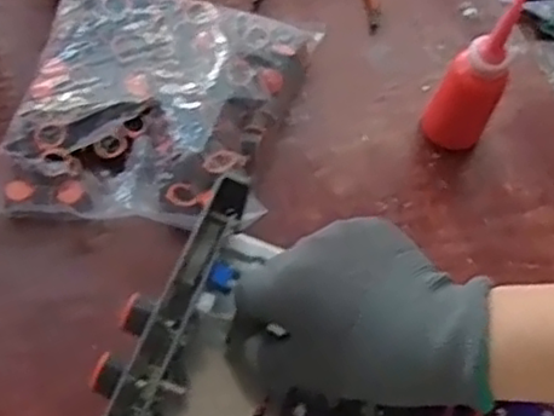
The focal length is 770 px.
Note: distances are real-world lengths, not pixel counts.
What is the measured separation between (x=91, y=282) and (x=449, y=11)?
0.396 metres

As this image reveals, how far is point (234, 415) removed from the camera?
16.92 inches

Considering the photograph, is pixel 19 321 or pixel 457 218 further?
pixel 457 218

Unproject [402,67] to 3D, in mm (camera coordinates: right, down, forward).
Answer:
(105, -118, 666)

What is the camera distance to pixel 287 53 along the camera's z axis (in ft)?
2.047

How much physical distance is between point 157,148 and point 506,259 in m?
0.273

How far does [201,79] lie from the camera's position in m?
0.574

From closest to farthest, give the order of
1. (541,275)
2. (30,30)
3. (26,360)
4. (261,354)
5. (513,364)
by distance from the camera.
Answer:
(513,364) → (261,354) → (26,360) → (541,275) → (30,30)

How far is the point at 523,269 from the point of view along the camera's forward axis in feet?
1.940

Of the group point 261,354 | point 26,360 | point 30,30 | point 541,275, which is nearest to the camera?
point 261,354

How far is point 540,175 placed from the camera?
0.620m

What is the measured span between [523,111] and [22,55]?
1.375 ft

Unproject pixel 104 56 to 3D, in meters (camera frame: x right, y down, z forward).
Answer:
(-0.136, -0.120, 0.605)

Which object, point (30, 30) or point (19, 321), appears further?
point (30, 30)

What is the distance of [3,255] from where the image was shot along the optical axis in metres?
0.554

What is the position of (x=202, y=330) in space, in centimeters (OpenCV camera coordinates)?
(-4.1, 6.7, 41.8)

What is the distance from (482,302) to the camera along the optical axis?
0.330m

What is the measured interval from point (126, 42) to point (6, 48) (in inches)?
4.52

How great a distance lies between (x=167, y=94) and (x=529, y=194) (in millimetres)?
286

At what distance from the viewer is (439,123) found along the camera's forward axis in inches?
23.96

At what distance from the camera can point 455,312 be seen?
32.9 centimetres

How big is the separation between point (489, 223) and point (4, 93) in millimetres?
406
